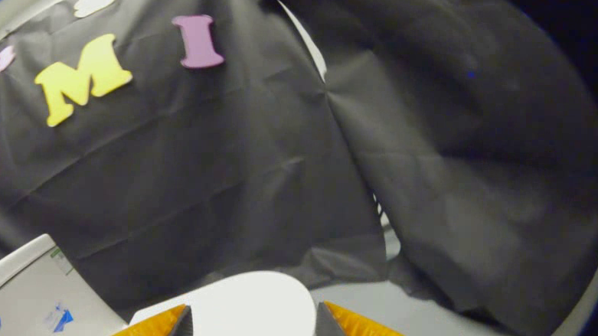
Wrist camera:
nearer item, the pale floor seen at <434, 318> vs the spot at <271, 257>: The pale floor seen at <434, 318>.
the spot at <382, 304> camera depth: 73 cm.
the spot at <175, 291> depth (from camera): 93 cm.
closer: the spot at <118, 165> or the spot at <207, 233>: The spot at <118, 165>.
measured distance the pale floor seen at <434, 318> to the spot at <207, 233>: 98 cm.
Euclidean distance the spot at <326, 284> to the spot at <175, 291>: 73 cm.
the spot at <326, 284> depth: 97 cm.
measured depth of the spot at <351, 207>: 103 cm.
